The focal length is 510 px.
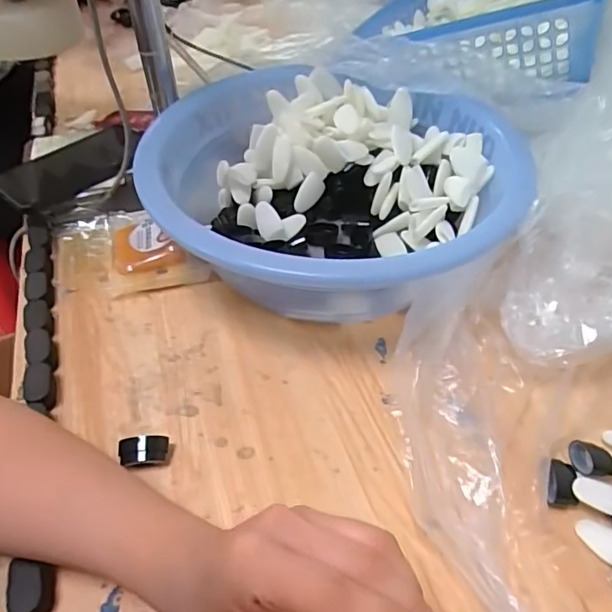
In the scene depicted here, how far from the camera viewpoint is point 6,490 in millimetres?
299

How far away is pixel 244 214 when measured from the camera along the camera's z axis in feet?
1.75

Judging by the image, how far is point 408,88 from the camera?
55.1 cm

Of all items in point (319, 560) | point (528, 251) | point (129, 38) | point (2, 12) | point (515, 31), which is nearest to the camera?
point (319, 560)

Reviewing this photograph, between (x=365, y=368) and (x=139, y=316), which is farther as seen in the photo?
(x=139, y=316)

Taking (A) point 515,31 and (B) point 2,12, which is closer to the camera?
(B) point 2,12

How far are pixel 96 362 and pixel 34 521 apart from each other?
16.9 cm

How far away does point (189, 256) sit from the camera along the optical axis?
0.49 meters

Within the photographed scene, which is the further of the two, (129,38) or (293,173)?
(129,38)

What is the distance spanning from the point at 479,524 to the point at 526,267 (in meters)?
0.22

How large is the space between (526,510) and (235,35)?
84.5cm

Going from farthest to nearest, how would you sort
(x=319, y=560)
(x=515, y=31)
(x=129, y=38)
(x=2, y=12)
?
(x=129, y=38) > (x=515, y=31) > (x=2, y=12) > (x=319, y=560)

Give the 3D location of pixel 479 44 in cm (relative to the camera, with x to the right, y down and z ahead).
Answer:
(18.2, -27.4, 54.0)

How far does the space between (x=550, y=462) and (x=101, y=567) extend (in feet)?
0.95

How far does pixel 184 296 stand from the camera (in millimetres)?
498

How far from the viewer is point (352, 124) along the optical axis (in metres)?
0.53

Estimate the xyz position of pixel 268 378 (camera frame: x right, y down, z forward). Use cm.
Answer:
(-3.0, 6.1, 42.8)

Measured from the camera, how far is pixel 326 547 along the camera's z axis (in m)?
0.21

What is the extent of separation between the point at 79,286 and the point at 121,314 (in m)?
0.06

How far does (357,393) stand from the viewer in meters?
0.41

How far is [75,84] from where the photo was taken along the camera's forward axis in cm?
98.8

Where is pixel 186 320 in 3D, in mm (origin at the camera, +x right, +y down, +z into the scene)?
(-108, 14, 475)

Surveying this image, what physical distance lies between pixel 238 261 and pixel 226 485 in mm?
159
